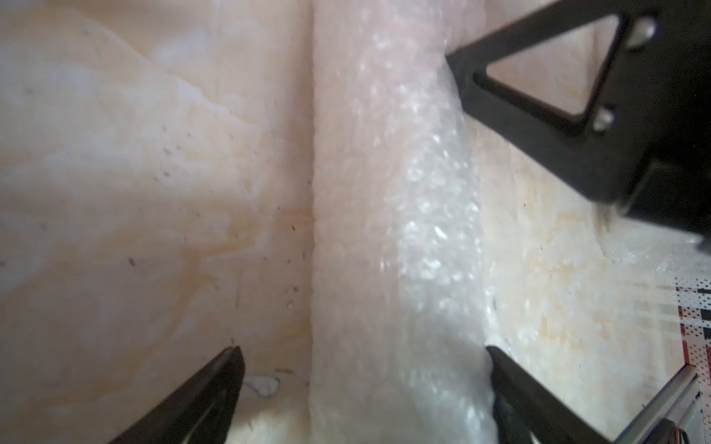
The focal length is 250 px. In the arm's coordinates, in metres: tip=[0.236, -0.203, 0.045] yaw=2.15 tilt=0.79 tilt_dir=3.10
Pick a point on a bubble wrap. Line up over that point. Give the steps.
Bubble wrap: at (401, 309)
Spot straight below the gripper: (321, 335)
Error right in the picture: about 0.005 m
Error up in the picture: about 0.021 m
Picture right, in the arm's axes = (cos(yaw), sin(yaw)) = (cos(2.15), sin(2.15)) = (-0.547, 0.837)
Picture up, in the arm's axes = (-sin(yaw), cos(yaw)) = (-0.837, -0.547)
Move = error right * picture right + error up * picture up = 0.005 * (-0.547, 0.837) + 0.021 * (-0.837, -0.547) = (-0.020, -0.007) m
Goal = tip + move = (0.236, -0.203) + (-0.020, -0.007) = (0.216, -0.210) m
Distance to move = sqrt((-0.020)^2 + (-0.007)^2) = 0.021 m
Lined up before the move (within 0.02 m)? 0.021 >= 0.02, so no
